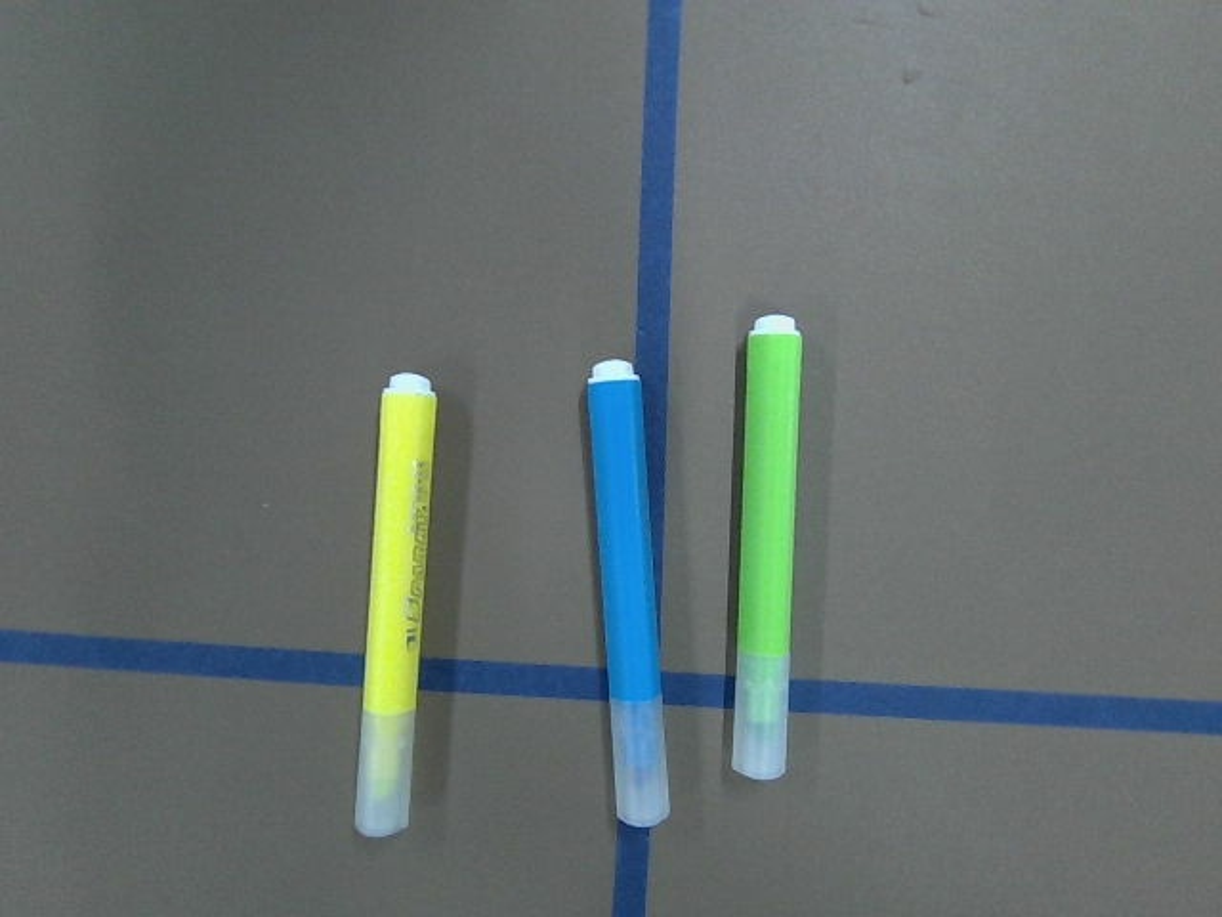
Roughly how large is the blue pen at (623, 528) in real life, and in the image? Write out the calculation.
Physical span ≈ 13.5 cm
Edges: (612, 359), (644, 826)
Span in the image = √((644 − 612)² + (826 − 359)²) = 468 px
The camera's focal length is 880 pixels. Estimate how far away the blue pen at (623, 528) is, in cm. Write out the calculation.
Depth = focal length × physical span ÷ span in the image = 880 × 13.5 ÷ 468 = 25.4 cm
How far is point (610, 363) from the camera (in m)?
0.256
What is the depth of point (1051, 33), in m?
0.265
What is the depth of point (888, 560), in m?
0.265
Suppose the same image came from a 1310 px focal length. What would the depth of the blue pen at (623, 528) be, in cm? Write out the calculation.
Depth = focal length × physical span ÷ span in the image = 1310 × 13.5 ÷ 468 = 37.8 cm
